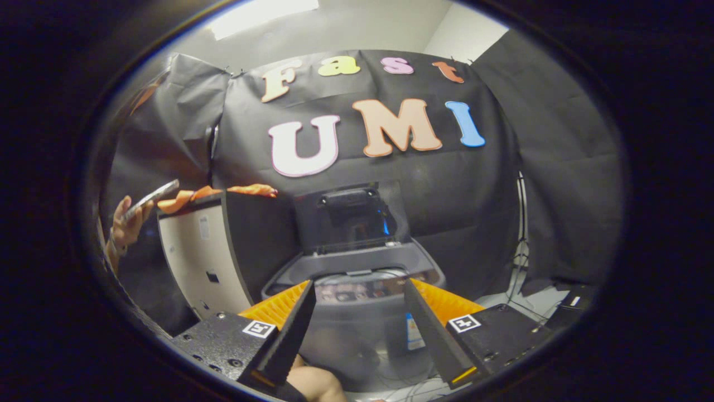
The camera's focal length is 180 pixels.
The washing machine near (357, 312) nearer to the lens than the spot at (421, 164)?
(a) No
(b) Yes
(b) Yes
Less than 61 cm from the camera: is that where the spot at (394, 289) is?
(a) Yes
(b) No
(a) Yes
Compute the norm of the vector from the spot at (421, 164) to the spot at (479, 114).
(a) 56.4 cm
(b) 82.4 cm
(a) 56.4 cm
camera to the spot at (479, 114) distance pls
(a) 71.5 cm
(b) 123.9 cm
(a) 71.5 cm
